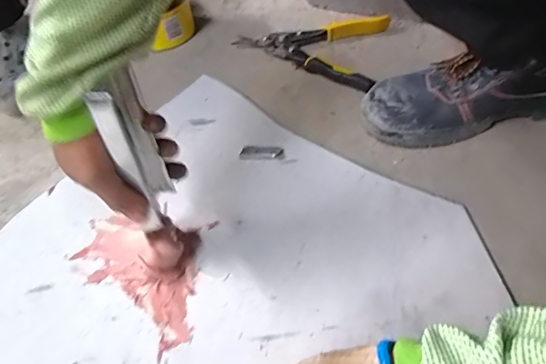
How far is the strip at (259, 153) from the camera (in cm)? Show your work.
Edges: (239, 152), (284, 153)
Real size ~ 5.4 cm
Size in the image = sqrt((284 - 239)**2 + (153 - 152)**2) = 45 px
Focal length ~ 450 px
Depth = focal length * real size / size in the image = 450 * 5.4 / 45 = 54.0 cm
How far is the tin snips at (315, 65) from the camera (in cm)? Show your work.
Edges: (234, 45), (374, 80)
Real size ~ 22.5 cm
Size in the image = sqrt((374 - 234)**2 + (80 - 45)**2) = 144 px
Depth = focal length * real size / size in the image = 450 * 22.5 / 144 = 70.3 cm
